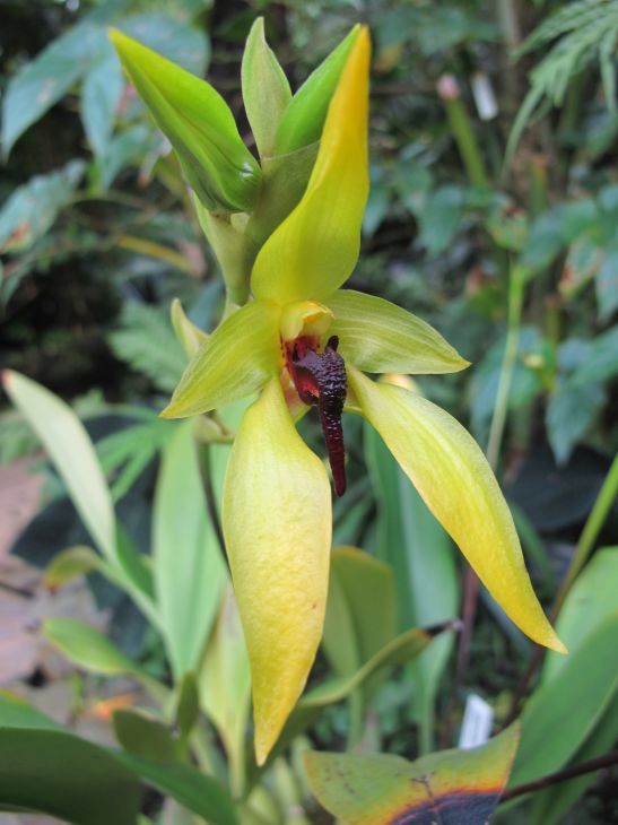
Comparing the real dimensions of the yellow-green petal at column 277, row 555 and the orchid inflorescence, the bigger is the orchid inflorescence.
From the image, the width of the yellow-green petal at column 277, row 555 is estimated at 0.015 metres.
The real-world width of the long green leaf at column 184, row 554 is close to 0.018 metres.
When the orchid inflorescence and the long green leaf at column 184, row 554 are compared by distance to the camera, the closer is the orchid inflorescence.
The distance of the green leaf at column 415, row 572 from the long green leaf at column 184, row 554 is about 0.063 metres.
